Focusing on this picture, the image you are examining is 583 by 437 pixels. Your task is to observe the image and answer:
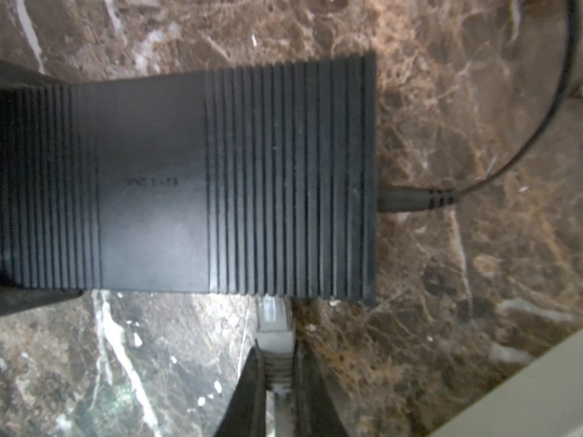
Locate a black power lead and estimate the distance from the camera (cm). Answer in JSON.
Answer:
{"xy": [416, 199], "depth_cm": 9.0}

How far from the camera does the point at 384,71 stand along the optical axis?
93 millimetres

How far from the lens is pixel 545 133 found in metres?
0.089

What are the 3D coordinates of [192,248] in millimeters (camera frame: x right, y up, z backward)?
(-31, -9, -74)

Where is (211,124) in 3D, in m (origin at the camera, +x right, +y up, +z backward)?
(-0.024, 0.026, -0.072)

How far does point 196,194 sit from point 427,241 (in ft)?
0.275

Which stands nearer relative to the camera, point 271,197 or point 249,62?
point 271,197

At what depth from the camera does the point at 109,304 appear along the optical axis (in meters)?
0.111

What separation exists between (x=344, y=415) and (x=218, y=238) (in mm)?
86

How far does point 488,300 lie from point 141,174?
0.128 meters

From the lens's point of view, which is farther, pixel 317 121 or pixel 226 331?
pixel 226 331

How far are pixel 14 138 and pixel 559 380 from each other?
0.649ft

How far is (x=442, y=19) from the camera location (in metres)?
0.090

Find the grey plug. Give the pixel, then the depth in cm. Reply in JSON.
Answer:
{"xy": [274, 321], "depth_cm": 8.7}

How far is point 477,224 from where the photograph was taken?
0.092 m

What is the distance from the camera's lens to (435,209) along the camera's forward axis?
94 mm

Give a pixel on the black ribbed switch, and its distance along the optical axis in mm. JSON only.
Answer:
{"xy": [174, 181], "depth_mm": 74}

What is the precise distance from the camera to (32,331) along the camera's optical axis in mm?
116

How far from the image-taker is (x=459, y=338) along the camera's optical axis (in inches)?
3.75
